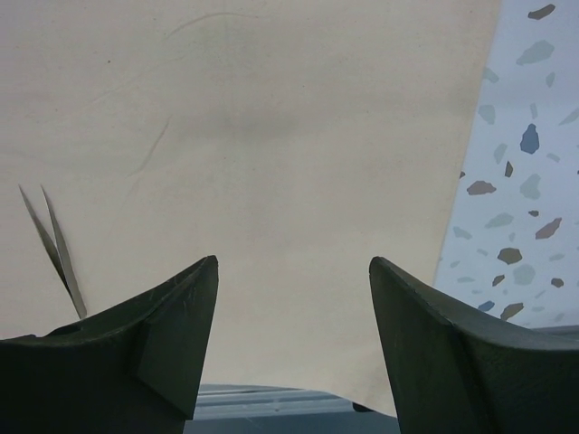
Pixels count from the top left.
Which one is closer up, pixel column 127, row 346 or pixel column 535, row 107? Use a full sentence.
Weighing pixel column 127, row 346 against pixel column 535, row 107 for camera distance, the nearer is pixel column 127, row 346.
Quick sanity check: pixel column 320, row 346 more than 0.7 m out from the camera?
Nope.
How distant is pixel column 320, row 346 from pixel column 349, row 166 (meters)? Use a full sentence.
The straight-line distance between pixel column 349, row 166 and pixel column 320, row 346 is 0.186 m.
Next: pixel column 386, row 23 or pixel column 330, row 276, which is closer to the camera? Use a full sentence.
Between pixel column 330, row 276 and pixel column 386, row 23, the nearer to the camera turns out to be pixel column 386, row 23.
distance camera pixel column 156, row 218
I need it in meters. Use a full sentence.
The distance between the camera and pixel column 156, row 218 comes out to 0.271 m.
